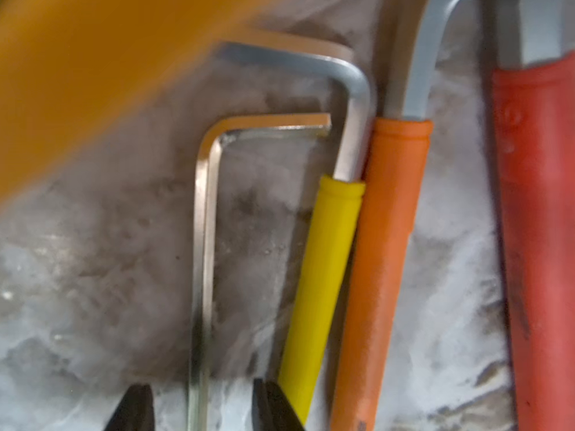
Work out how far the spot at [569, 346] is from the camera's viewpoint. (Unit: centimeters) I'd estimate 11.2cm.
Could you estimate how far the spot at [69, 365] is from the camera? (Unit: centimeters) About 9.3cm.
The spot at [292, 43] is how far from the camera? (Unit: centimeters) That's 7.9cm.
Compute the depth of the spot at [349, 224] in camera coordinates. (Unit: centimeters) The camera is 8.9cm from the spot at [349, 224].
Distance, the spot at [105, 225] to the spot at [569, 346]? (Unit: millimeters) 114mm
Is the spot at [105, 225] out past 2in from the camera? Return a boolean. True
